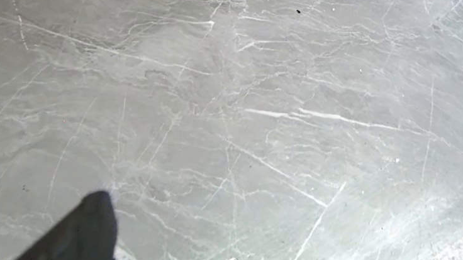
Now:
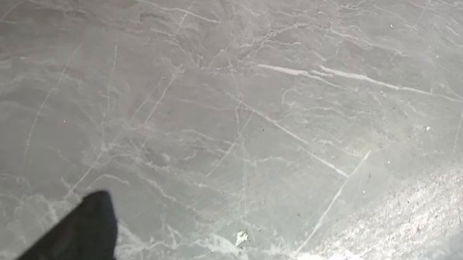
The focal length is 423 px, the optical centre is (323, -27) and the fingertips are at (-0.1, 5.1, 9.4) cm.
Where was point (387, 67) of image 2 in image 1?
[358, 107]
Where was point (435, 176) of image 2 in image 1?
[405, 203]
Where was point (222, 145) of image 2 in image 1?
[214, 181]
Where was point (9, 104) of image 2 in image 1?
[37, 151]
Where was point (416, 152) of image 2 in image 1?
[387, 183]
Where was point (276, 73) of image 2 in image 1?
[260, 116]
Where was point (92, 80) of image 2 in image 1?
[105, 128]
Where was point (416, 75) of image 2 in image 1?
[384, 113]
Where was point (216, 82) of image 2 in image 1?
[209, 126]
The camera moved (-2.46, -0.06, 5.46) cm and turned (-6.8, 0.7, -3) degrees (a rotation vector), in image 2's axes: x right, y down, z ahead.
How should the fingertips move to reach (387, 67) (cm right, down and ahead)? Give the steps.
Same point in image 1: (358, 107)
Lens distortion: small
Without the rotation = (358, 107) rotated by (6.8, -0.7, 3) degrees = (346, 55)
Parallax in x = 346 - 387 = -41 px
Pixels from centre = 346 - 323 = 23 px
Depth = (focal length × move right - pixels from centre × move ahead) / parallax = (423 × (-2.46) - 23 × 5.46) / (-41) = (-1040.58 - 125.58) / (-41) = -1166.16 / (-41) = 28.4 cm
Right of the camera ≈ 4.3 cm
Down from the camera ≈ 5.9 cm
Offset = (right, down, depth) - fingertips = (4.3, 5.9, 28.4) - (-0.1, 5.1, 9.4) = (4.4, 0.8, 19.0) cm
Between the fingers? no
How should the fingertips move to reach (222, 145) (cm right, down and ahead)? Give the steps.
Same point in image 1: (214, 181)
Lens distortion: small, but non-square pixels can throw off triangulation
Estimated depth ≈ 25.0 cm
Right of the camera ≈ -6.0 cm
Down from the camera ≈ 9.5 cm
Offset = (right, down, depth) - fingertips = (-6.0, 9.5, 25.0) - (-0.1, 5.1, 9.4) = (-5.9, 4.4, 15.6) cm
Between the fingers? no
